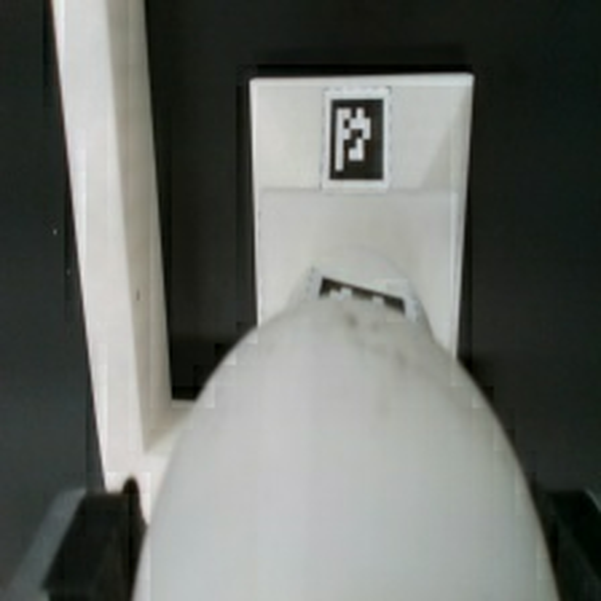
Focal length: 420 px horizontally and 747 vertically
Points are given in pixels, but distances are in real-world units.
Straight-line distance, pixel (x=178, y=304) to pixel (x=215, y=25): 3 inches.
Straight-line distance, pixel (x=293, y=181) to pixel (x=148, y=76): 3 inches.
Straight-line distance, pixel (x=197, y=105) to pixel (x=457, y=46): 4 inches.
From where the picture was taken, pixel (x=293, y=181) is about 7 inches away.
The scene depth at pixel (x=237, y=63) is 7 inches.
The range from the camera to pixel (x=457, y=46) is 7 inches.
